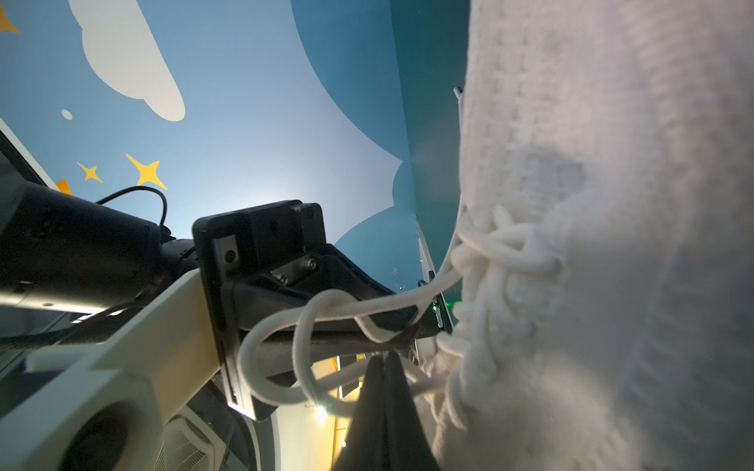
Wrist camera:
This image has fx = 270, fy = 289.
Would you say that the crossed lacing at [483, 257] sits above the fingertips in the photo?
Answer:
yes
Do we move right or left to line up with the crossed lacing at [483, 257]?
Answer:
right
